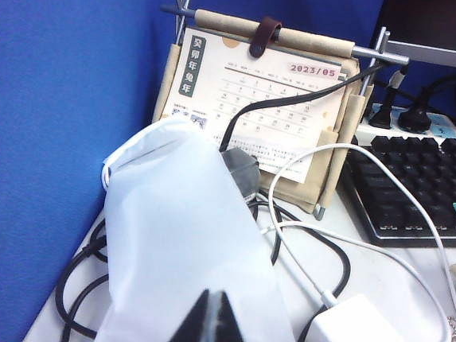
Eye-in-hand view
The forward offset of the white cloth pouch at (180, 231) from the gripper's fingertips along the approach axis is eleven centimetres.
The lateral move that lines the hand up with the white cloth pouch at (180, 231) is four centimetres to the left.
